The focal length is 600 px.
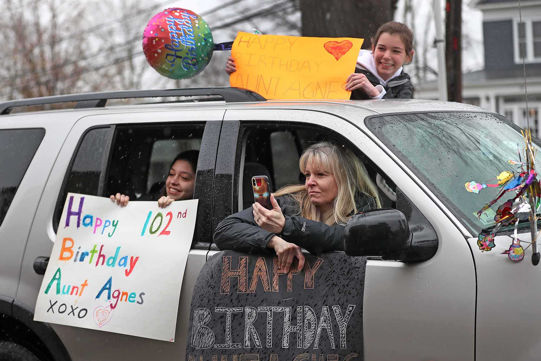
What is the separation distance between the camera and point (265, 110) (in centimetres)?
296

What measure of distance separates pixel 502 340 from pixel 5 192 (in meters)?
2.70

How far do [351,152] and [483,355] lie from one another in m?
1.16

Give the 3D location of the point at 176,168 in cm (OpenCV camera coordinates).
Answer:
(-58, -7, 372)

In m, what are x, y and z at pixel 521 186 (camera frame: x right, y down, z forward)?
(0.86, 0.02, 2.06)

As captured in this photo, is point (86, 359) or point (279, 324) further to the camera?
point (86, 359)

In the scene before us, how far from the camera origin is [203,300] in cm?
268

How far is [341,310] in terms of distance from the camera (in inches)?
95.7

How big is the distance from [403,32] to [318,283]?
200 centimetres

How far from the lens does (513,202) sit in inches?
82.8

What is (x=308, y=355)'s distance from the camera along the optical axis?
246cm

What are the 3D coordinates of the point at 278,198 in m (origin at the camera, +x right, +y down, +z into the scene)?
(0.04, 0.09, 2.99)

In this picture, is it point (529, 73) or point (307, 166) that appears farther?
point (529, 73)

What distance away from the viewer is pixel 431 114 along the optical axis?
295 cm

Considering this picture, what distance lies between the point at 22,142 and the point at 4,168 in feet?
0.59

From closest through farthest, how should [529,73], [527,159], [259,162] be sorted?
[527,159], [259,162], [529,73]

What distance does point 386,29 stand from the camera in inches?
151

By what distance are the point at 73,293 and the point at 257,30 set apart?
6.83ft

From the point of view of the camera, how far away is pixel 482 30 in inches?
953

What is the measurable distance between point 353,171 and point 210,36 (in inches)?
62.6

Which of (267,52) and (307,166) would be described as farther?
(267,52)

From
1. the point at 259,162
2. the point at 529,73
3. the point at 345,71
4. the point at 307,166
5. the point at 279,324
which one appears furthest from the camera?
the point at 529,73

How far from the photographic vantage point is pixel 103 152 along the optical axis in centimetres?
335
